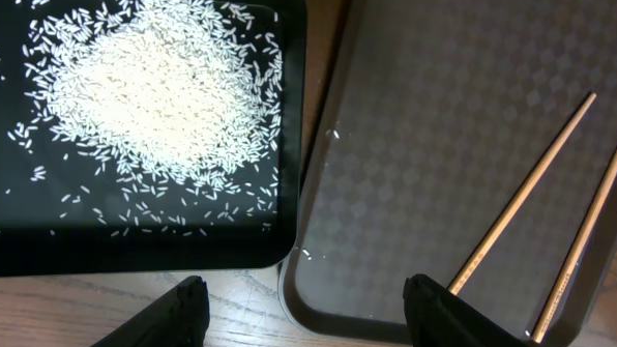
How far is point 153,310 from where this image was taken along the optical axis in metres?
0.070

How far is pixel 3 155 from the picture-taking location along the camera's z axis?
21.5 centimetres

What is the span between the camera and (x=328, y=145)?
256mm

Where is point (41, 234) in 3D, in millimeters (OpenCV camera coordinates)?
(-185, 42, 228)

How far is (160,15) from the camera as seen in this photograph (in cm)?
21.8

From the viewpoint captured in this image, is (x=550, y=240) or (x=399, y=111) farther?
(x=550, y=240)

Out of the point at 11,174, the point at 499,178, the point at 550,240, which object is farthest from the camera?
the point at 550,240

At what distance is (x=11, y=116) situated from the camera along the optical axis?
0.212m

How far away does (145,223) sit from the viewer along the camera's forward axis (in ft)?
0.786

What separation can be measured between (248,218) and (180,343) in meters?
0.177

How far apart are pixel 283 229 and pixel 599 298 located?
0.333 metres

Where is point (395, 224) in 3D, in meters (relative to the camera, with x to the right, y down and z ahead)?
(0.072, 0.042, 0.278)

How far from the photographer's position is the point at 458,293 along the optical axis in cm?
30.1

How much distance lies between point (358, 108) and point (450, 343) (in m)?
0.205

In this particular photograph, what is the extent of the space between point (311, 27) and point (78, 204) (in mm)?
206

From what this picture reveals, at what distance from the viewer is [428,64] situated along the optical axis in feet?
0.856

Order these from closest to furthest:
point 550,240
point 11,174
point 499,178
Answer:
point 11,174
point 499,178
point 550,240

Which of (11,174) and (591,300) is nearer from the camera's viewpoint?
(11,174)

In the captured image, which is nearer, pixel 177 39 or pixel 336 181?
pixel 177 39

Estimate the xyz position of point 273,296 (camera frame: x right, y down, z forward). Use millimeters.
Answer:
(-28, 99, 270)

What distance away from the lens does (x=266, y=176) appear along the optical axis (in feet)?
0.822

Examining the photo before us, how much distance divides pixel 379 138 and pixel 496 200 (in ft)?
0.405

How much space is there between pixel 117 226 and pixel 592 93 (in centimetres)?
40.3
